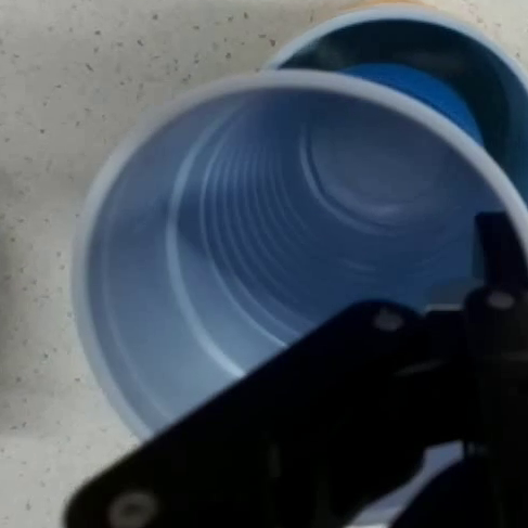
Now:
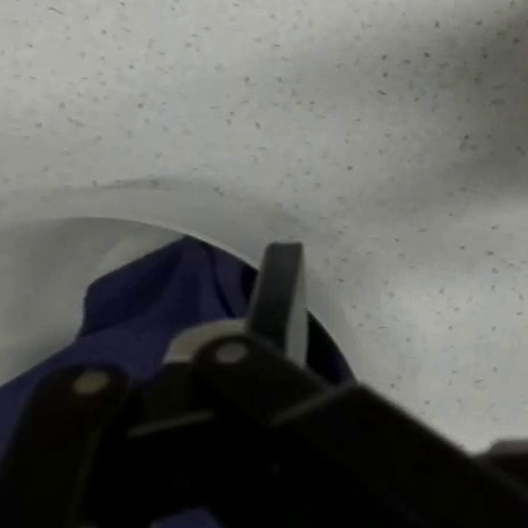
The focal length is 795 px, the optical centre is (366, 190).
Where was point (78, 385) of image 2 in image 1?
on the gripper
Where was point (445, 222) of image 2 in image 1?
hidden
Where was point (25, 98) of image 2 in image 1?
out of view
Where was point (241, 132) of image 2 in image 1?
out of view
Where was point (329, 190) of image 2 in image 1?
[17, 149]
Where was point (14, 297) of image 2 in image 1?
out of view
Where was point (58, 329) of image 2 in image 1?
out of view
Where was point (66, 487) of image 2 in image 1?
on the gripper
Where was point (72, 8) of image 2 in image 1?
out of view
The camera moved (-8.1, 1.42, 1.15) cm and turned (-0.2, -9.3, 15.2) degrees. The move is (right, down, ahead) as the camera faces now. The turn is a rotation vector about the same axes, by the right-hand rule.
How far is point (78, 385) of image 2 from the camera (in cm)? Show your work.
Match in image 1: it moves with the camera, so can't triangulate
Depth by eye ~ 10.6 cm
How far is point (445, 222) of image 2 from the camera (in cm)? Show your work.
Match in image 1: hidden, so can't triangulate
Depth by eye ~ 37.2 cm
